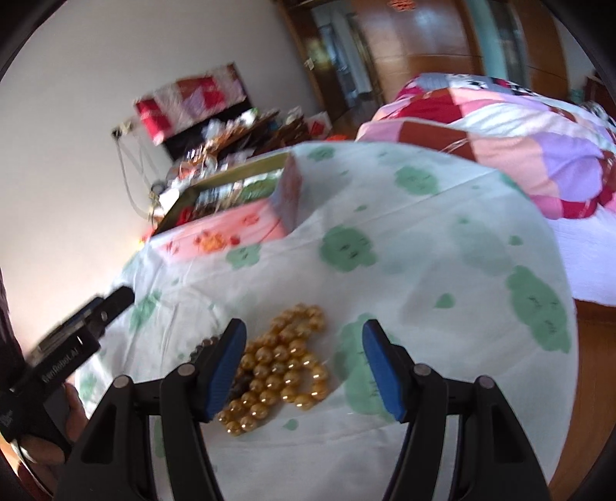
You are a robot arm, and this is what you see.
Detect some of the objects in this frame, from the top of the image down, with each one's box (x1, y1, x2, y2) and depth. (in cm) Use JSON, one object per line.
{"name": "red patterned cloth", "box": [134, 64, 247, 145], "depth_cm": 111.1}
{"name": "bed", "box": [76, 142, 578, 501], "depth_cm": 14.2}
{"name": "pink box", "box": [150, 153, 302, 262], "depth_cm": 23.3}
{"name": "gold bead necklace", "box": [217, 303, 329, 436], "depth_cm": 13.6}

